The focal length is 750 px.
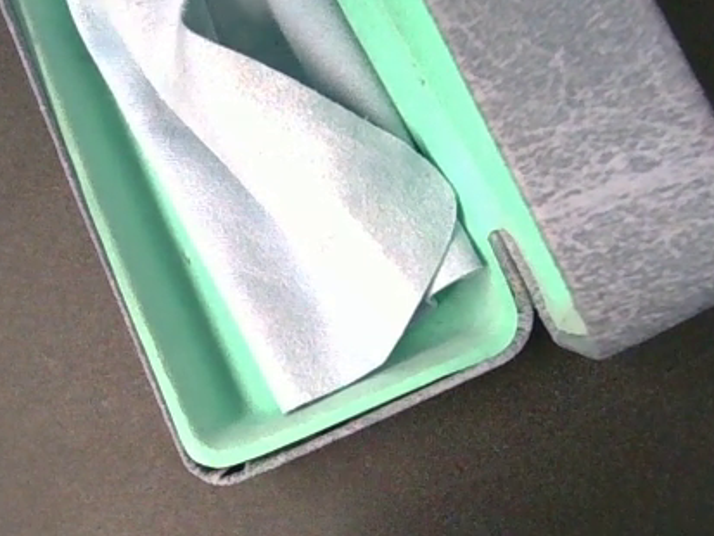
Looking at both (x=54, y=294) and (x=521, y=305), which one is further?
(x=54, y=294)

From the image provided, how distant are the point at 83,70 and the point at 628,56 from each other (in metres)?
0.131

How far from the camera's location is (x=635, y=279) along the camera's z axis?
0.065 m

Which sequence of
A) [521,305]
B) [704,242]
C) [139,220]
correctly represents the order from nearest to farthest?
1. [704,242]
2. [521,305]
3. [139,220]

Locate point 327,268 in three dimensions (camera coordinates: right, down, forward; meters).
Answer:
(-0.005, 0.000, 0.132)

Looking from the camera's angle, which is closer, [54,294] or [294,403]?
[294,403]

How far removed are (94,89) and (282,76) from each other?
0.177 feet

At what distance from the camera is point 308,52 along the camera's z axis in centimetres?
13.9

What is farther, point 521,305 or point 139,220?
point 139,220

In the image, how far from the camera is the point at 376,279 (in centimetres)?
12.8

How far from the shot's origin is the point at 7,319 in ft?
0.526

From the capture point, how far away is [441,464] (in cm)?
14.2

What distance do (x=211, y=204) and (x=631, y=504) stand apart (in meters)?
0.095

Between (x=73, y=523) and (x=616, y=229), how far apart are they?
0.436 ft

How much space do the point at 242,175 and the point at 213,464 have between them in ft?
0.172

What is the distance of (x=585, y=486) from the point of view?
138mm

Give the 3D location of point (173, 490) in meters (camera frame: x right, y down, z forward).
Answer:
(-0.038, 0.046, 0.149)

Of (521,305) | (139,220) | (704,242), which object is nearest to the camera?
(704,242)

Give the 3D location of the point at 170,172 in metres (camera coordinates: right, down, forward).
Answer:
(-0.037, -0.019, 0.148)

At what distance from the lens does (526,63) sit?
67 mm

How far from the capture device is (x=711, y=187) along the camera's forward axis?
0.210 ft

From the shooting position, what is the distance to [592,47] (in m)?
0.066

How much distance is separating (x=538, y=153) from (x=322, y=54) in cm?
8.0
